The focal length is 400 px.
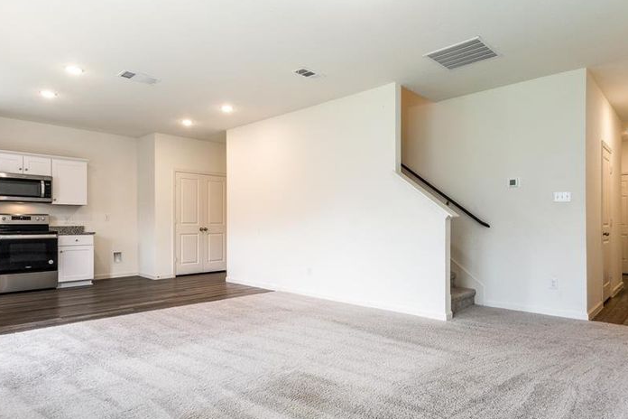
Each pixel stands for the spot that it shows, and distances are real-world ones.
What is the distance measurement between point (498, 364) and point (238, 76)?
3.96 meters

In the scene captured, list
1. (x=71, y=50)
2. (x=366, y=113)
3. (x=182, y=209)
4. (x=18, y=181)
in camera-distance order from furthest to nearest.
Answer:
1. (x=182, y=209)
2. (x=18, y=181)
3. (x=366, y=113)
4. (x=71, y=50)

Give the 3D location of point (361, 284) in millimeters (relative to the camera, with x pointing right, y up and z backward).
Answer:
(629, -1013, -5253)

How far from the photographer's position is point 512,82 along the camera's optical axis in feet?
16.4

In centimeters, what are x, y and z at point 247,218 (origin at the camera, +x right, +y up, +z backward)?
(-116, -18, -692)

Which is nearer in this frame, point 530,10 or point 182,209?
point 530,10

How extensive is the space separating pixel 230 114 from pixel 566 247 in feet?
16.2

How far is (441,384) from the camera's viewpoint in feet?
8.52

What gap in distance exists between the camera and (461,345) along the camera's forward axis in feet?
11.3

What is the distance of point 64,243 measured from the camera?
260 inches

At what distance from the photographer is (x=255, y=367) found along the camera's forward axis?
114 inches

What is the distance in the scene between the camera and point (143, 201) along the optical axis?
26.2 feet

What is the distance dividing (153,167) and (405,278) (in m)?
5.35

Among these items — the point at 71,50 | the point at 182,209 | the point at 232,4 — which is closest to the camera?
the point at 232,4

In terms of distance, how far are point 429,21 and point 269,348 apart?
3092 mm

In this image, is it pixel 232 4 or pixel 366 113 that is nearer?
pixel 232 4

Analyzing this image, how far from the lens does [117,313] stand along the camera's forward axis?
180 inches

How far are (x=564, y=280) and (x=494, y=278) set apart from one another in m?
0.78

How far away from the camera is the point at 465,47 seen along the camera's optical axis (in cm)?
396

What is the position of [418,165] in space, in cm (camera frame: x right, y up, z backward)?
(155, 64, -599)

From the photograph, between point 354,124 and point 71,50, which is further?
point 354,124

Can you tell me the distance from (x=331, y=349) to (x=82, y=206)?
20.4 ft

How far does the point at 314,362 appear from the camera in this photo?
2999mm
